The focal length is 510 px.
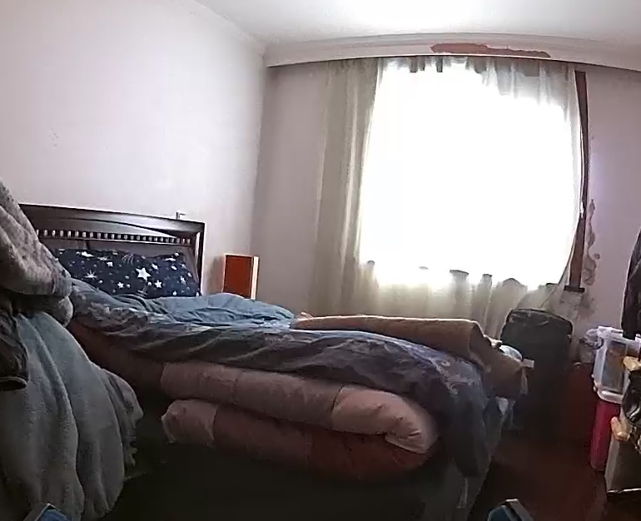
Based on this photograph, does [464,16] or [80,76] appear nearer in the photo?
[80,76]

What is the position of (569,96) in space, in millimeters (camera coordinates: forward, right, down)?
(3093, 1702, -1193)

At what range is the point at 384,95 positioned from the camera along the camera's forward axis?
363.5 centimetres

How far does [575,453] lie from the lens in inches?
100.71

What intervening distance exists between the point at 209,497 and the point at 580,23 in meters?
3.280

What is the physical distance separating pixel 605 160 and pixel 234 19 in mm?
2752

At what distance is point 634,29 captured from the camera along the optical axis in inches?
98.68

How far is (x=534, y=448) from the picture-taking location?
2.617m

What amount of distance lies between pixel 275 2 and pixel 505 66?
1614mm

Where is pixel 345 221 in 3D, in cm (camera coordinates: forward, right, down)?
(368.9, 17.8, -28.2)

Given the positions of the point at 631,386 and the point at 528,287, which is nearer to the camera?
the point at 631,386

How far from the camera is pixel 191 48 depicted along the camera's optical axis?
125.92 inches

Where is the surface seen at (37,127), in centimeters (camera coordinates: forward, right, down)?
(219.7, -135.8, -72.0)

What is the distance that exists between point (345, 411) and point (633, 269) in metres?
1.461

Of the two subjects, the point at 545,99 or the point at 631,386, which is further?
the point at 545,99

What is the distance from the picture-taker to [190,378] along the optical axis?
1013 mm

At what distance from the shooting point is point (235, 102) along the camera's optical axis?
3.699 meters

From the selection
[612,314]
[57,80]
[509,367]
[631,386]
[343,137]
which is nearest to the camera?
[509,367]

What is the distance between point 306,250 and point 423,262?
0.874 meters

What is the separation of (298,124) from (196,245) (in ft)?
4.285

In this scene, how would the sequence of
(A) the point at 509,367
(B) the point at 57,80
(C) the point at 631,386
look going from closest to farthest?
(A) the point at 509,367, (C) the point at 631,386, (B) the point at 57,80

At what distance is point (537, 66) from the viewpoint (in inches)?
125.50

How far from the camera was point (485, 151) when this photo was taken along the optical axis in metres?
3.326
